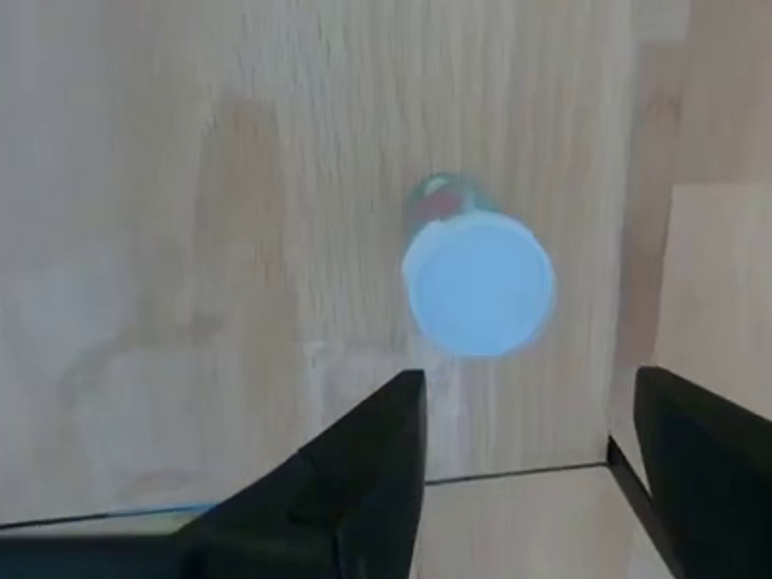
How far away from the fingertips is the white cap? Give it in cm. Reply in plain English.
The straight-line distance between the gripper tips and the white cap is 2.5 cm.
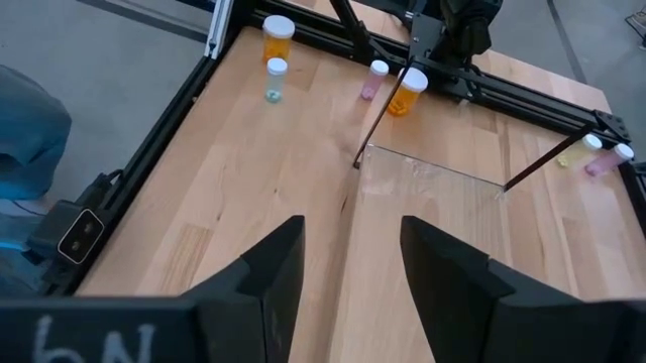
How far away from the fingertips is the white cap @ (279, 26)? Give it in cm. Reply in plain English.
The straight-line distance between the gripper tips and the white cap @ (279, 26) is 44.6 cm.
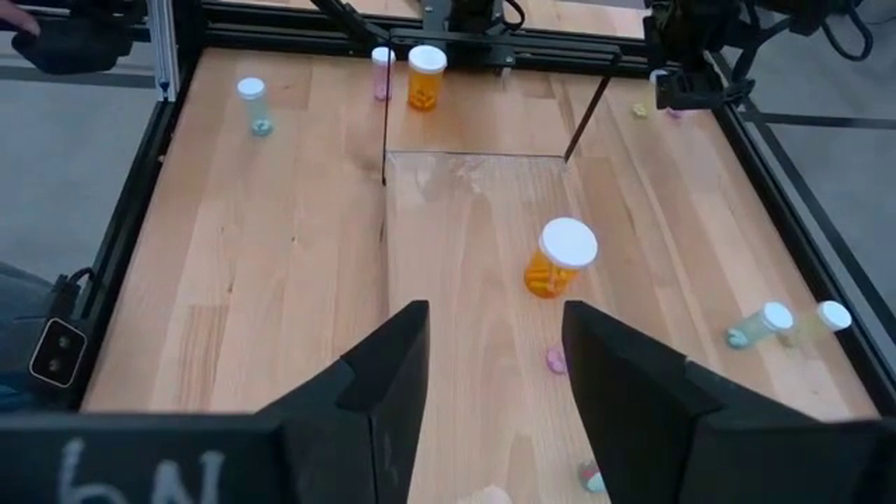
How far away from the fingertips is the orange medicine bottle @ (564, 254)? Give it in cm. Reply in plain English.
The straight-line distance between the gripper tips and the orange medicine bottle @ (564, 254) is 26.0 cm.
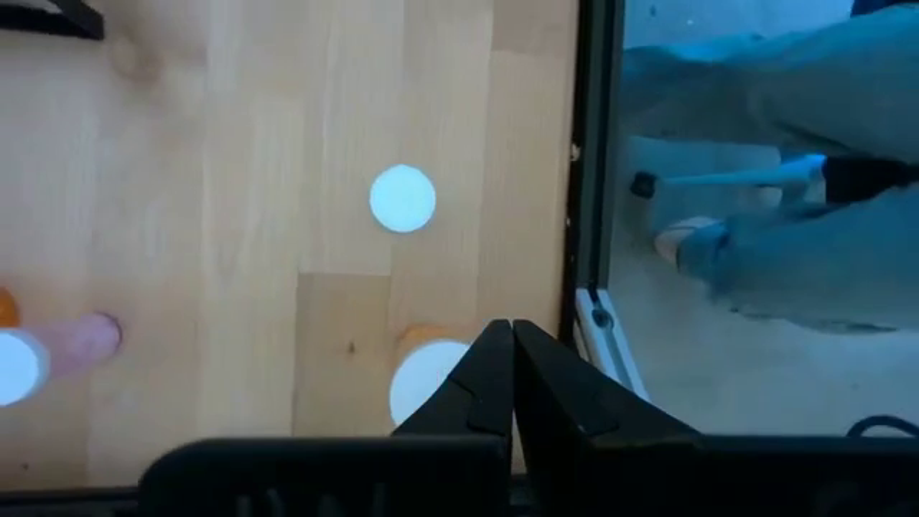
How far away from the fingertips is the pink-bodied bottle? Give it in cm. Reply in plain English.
The straight-line distance between the gripper tips and the pink-bodied bottle is 17.9 cm.
